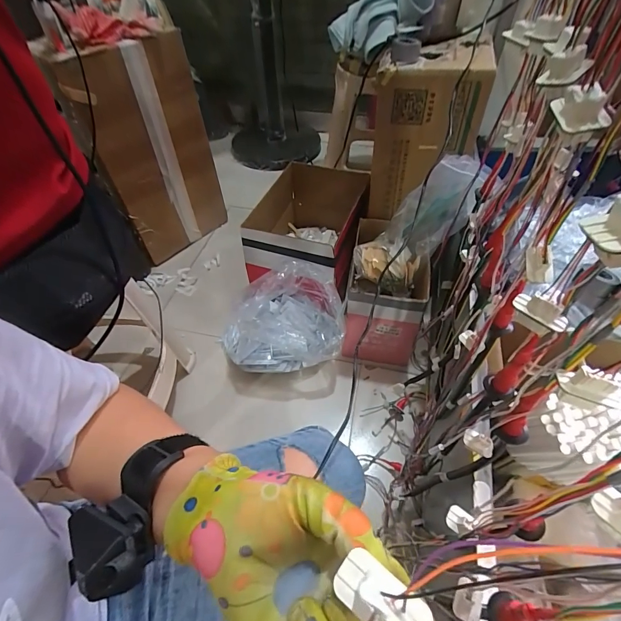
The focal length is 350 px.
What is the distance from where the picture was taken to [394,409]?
84.5cm

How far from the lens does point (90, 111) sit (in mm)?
847

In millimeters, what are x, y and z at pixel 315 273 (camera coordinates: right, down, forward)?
(13, -89, 859)

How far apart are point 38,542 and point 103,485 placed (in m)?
0.048

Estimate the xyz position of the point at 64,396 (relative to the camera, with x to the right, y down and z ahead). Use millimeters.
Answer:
(-175, 61, 252)

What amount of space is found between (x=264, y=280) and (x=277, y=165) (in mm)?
929

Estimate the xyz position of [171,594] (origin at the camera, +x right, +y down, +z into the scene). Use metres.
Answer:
(-0.138, 0.281, 0.351)

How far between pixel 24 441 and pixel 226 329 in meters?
0.757

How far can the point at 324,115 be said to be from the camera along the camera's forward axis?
6.437 feet

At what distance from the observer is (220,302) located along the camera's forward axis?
1.066 meters

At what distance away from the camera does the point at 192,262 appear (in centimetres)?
120.6

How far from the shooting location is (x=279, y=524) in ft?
0.614

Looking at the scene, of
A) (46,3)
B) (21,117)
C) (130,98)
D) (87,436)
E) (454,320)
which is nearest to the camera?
(87,436)

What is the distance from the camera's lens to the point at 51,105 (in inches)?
16.93

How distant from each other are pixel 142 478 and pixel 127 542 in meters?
0.038

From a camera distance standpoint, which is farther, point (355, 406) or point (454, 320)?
point (355, 406)

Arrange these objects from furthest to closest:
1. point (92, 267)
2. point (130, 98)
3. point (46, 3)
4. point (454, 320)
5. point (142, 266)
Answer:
point (142, 266) → point (130, 98) → point (46, 3) → point (454, 320) → point (92, 267)

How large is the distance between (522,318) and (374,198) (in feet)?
2.330

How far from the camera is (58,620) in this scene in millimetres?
237

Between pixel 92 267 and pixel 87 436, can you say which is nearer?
pixel 87 436

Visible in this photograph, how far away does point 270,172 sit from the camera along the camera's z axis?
163.6cm

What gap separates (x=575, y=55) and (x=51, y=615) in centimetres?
56.5

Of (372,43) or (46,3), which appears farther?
(372,43)
